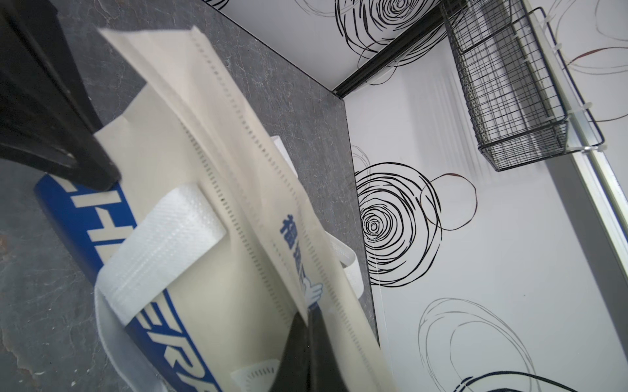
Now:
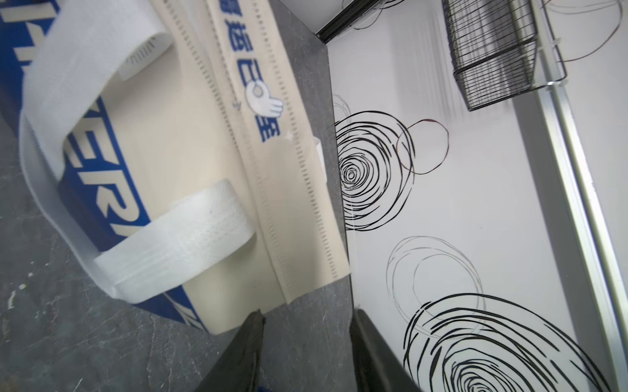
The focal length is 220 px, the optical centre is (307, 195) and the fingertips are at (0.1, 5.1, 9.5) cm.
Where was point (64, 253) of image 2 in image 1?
[103, 356]
